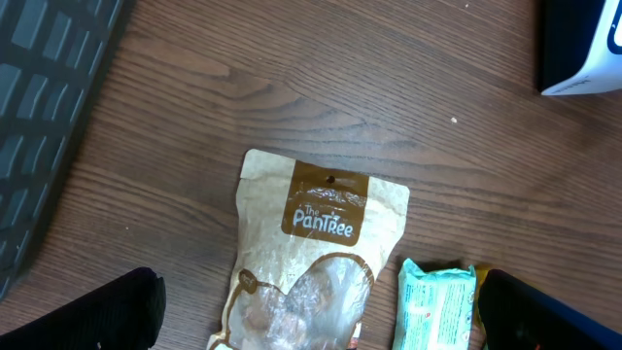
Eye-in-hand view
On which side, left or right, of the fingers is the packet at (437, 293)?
Right

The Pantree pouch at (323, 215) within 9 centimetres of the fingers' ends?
No

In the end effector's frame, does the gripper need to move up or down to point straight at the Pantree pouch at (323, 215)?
Down

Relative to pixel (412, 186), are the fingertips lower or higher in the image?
Lower

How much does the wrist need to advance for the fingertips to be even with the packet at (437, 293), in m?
0.142 metres

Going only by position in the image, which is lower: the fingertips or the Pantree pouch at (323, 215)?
The fingertips

